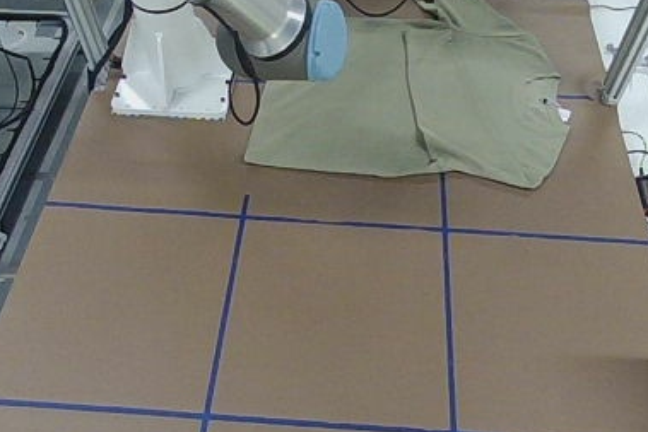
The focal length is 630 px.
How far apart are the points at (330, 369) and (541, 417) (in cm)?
35.0
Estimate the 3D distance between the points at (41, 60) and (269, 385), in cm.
210.6
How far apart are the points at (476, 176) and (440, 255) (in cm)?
21.4
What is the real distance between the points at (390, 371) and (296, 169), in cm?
47.7
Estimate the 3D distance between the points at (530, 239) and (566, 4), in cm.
78.3
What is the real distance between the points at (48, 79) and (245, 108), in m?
1.500
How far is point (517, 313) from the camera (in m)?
1.131
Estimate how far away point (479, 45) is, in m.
1.558
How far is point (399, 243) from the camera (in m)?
1.218
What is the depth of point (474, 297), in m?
1.149
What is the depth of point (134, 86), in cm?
144.5
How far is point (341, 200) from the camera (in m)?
1.275
